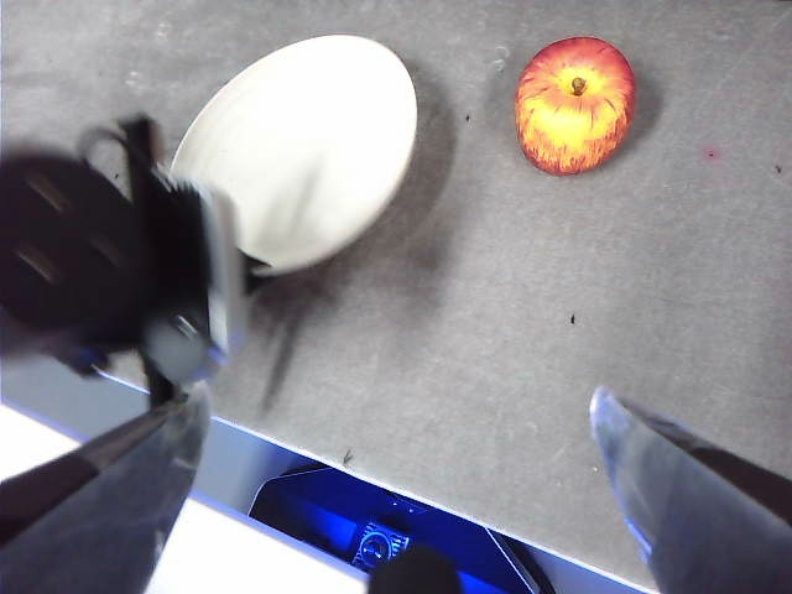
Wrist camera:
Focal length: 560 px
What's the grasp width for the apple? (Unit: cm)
Something like 6.5 centimeters.
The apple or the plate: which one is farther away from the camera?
The plate, by depth.
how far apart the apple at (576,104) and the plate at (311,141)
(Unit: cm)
Somewhere around 20.7 centimeters.
